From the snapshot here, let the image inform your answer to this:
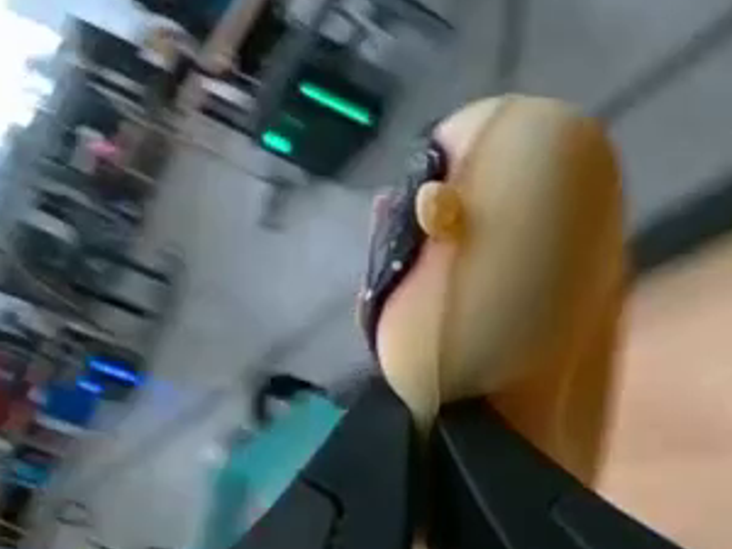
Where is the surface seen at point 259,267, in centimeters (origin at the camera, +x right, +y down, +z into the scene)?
(-63.1, -4.5, 469.7)

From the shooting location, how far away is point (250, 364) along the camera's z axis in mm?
4066

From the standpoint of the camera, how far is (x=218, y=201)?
5.918 m

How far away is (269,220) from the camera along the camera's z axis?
16.023ft

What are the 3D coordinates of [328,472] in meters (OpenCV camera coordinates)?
(-0.004, 0.019, 0.076)

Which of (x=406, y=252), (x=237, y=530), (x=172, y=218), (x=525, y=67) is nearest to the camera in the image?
(x=406, y=252)

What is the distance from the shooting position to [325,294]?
11.471 ft

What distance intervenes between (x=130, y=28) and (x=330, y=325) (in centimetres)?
212.0

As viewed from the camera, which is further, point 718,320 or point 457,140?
point 718,320

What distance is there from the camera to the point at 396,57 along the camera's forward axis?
12.912ft

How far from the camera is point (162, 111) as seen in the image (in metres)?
4.258

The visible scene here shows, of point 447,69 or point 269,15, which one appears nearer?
point 447,69

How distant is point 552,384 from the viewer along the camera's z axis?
0.098 m

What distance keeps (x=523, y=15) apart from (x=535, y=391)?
2.930 metres

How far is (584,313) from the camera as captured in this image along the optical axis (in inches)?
3.89

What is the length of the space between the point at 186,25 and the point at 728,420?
4.016 meters

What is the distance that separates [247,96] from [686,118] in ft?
8.619

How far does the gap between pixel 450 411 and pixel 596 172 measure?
36mm

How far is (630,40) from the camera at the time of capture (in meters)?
2.158

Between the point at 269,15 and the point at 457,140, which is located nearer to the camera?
the point at 457,140

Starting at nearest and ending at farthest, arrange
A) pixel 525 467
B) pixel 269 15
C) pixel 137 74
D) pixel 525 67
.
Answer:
pixel 525 467 < pixel 525 67 < pixel 269 15 < pixel 137 74

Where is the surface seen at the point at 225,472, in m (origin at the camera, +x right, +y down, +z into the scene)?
(-0.138, 0.194, 0.776)

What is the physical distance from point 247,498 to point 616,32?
6.201ft
